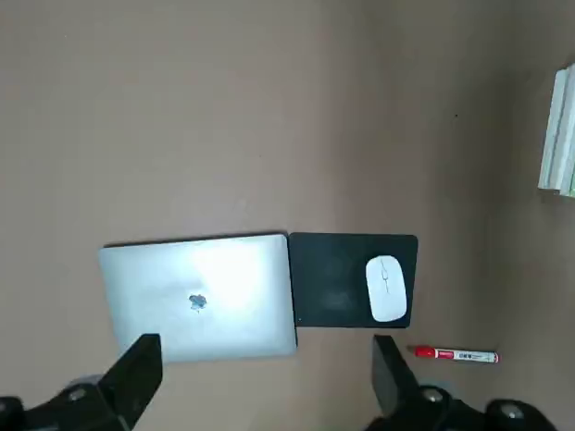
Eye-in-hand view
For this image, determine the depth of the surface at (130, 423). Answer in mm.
Roughly 110 millimeters.
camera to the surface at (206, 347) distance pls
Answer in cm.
60.8 centimeters from the camera.
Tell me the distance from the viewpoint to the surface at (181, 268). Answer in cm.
58.2 centimeters, roughly.
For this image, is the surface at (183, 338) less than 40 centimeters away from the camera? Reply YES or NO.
NO
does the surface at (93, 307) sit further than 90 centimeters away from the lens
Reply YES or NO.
NO
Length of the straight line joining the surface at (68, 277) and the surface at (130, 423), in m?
I get 0.583 meters.
